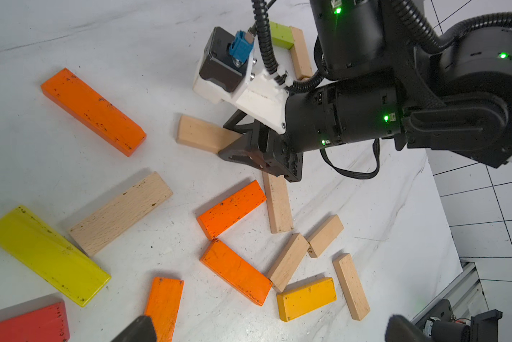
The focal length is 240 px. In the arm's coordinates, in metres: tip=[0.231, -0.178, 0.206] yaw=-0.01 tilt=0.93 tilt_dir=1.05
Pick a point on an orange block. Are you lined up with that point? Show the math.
Orange block: pixel (165, 308)
Spot straight below the gripper: (163, 293)
Gap right in the image ≈ 0.003 m
Gap up in the image ≈ -0.013 m
Image right, in the arm's axes = (cos(yaw), sin(yaw)) = (cos(-0.01), sin(-0.01)) = (1.000, -0.010)
Image up, in the arm's axes = (-sin(yaw), cos(yaw)) = (0.010, 1.000)
Move = gap right * image right + gap up * image up = 0.003 * (1.000, -0.010) + (-0.013) * (0.010, 1.000) = (0.003, -0.013) m
New position = tip + move = (0.231, -0.178) + (0.003, -0.013) = (0.234, -0.191) m
Length of the move = sqrt(0.003^2 + (-0.013)^2) = 0.013 m
Lined up (within 0.02 m)? 0.013 < 0.02, so yes
